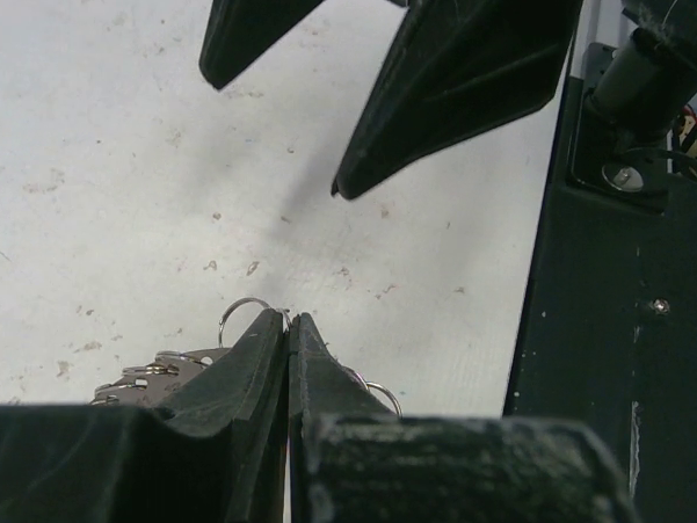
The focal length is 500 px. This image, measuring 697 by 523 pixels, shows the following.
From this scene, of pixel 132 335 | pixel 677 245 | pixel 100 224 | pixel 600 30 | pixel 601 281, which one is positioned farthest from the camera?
pixel 600 30

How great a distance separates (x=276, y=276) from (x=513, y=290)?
0.144 meters

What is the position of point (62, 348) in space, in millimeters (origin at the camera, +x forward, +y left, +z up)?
(245, 147, -45)

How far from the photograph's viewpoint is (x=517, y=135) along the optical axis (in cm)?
40.2

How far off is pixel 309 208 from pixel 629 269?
21.1cm

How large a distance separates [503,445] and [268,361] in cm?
7.5

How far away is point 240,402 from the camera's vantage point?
0.078m

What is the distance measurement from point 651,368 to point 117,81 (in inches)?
15.89

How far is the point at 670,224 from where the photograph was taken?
1.209ft

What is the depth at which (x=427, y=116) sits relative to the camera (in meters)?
0.159

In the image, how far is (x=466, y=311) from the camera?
301mm

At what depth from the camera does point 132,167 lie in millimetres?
320

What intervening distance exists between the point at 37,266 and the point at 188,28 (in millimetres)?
252

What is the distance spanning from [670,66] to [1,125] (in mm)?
463

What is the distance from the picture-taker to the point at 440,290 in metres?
0.307

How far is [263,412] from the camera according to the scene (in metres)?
0.085

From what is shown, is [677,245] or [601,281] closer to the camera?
[601,281]

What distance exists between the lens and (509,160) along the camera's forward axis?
38.3cm

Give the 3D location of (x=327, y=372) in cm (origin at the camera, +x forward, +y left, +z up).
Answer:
(9.4, 0.4, -2.1)

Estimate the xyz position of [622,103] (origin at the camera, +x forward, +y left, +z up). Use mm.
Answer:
(395, -206, 119)

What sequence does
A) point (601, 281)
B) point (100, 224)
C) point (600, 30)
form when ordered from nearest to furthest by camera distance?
1. point (100, 224)
2. point (601, 281)
3. point (600, 30)

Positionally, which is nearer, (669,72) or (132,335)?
(132,335)
